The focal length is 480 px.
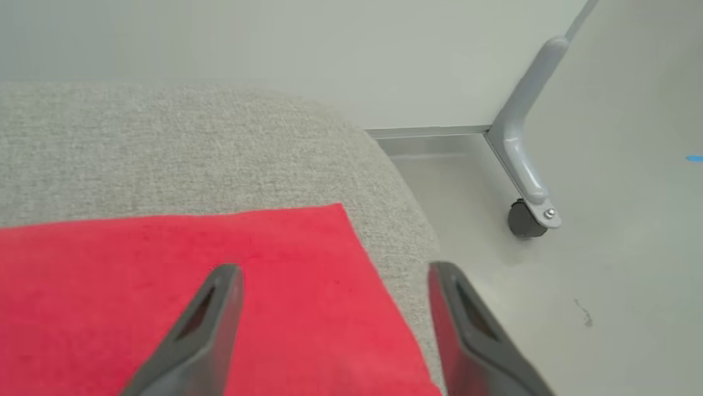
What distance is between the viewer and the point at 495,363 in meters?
0.079

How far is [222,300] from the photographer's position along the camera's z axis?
0.093m

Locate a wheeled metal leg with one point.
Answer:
(530,183)

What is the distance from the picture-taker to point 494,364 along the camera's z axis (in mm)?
79

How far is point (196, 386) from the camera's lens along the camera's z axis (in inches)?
3.05

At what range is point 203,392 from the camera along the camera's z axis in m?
0.079

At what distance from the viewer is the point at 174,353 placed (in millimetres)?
79
